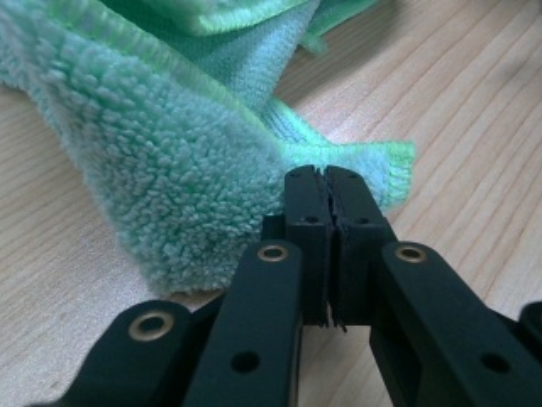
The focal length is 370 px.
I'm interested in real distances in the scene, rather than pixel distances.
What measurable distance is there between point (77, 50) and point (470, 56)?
0.156 meters

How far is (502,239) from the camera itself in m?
0.119

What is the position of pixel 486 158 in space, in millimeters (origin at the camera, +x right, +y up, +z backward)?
(82, 17, -134)

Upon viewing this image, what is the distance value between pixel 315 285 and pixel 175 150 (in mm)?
45

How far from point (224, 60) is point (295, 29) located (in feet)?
0.088

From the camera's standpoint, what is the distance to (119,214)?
0.090m

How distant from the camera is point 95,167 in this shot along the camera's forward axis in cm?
8.6

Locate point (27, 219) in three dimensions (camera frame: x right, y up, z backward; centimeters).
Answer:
(-6.8, -0.5, -10.7)

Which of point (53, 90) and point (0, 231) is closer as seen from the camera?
point (53, 90)

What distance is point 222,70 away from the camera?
114 millimetres

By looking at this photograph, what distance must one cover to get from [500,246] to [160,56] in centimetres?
11.8

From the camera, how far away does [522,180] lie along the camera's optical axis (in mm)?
131

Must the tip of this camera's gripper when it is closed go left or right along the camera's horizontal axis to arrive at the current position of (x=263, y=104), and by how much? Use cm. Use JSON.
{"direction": "left", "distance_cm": 2.0}

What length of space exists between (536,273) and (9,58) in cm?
17.3

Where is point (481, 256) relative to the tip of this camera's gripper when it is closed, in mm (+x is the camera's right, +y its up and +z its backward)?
(51, -11, -4)

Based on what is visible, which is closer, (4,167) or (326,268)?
(326,268)

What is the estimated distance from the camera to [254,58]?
115mm

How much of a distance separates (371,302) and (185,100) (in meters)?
0.063

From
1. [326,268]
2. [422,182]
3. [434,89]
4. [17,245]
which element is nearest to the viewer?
[326,268]

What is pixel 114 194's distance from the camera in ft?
0.291

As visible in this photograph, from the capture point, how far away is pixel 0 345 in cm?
9.3

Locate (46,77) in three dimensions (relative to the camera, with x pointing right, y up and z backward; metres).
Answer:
(-0.045, 0.025, -0.076)

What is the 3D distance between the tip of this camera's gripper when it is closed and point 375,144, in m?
0.029

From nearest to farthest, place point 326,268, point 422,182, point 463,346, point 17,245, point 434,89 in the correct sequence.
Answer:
point 463,346
point 326,268
point 17,245
point 422,182
point 434,89

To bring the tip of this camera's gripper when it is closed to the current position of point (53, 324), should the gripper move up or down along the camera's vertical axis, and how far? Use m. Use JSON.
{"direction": "down", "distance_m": 0.024}

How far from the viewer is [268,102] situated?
0.397 feet

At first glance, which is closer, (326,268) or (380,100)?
(326,268)
